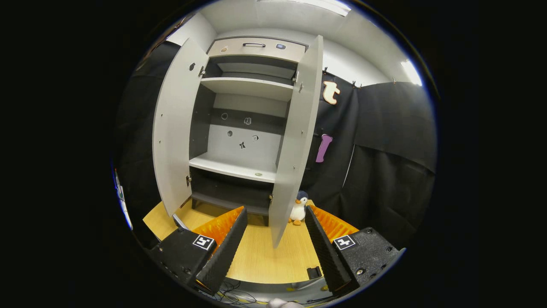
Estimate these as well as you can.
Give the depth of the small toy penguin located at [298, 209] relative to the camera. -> About 76.3 cm
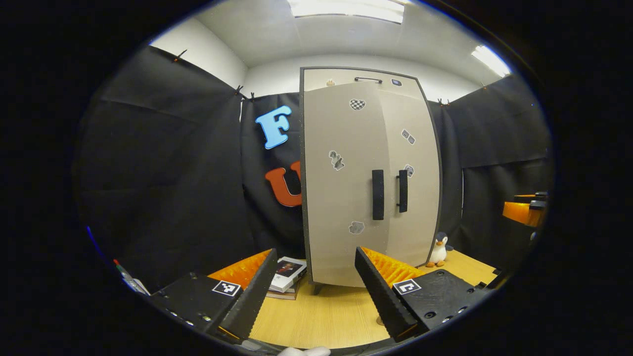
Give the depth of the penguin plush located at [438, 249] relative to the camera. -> About 55.0 cm
